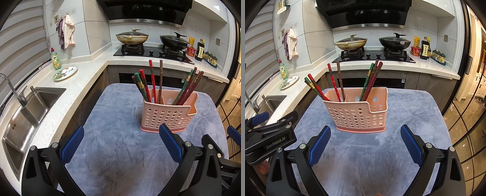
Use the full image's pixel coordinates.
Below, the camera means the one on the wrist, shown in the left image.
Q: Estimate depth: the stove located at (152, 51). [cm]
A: 69.1 centimetres
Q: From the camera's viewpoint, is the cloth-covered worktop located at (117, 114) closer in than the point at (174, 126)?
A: No
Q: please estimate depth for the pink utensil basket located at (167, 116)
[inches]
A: 9.2 inches
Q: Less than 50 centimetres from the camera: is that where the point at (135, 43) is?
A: No
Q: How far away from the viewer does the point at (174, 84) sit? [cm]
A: 71.4 centimetres
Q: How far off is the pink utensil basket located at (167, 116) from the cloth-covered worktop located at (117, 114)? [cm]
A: 20.6 centimetres
